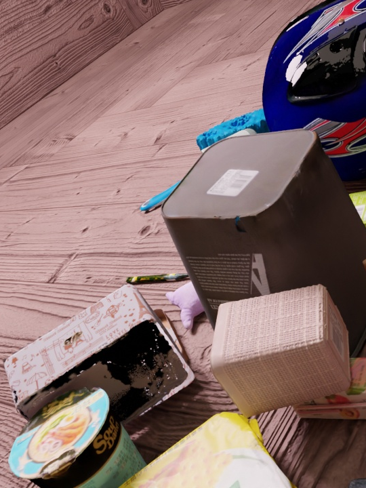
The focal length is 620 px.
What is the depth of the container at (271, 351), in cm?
60.4
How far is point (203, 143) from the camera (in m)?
1.205
